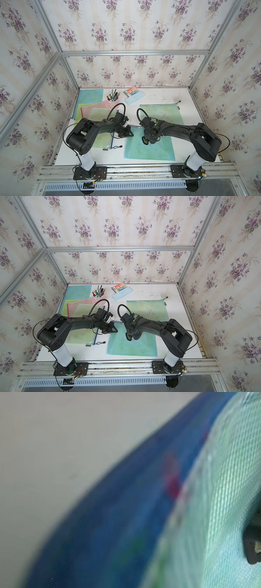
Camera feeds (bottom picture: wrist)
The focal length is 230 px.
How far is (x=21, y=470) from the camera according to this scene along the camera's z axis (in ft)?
0.157

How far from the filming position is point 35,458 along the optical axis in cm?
4.8

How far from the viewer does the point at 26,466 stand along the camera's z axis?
0.048 meters

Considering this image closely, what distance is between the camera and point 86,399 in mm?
48

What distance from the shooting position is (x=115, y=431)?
0.055 meters

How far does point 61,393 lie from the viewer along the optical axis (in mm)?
45

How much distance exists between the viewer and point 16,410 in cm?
4.3

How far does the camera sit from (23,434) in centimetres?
4.5

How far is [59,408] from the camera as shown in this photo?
4.6 cm
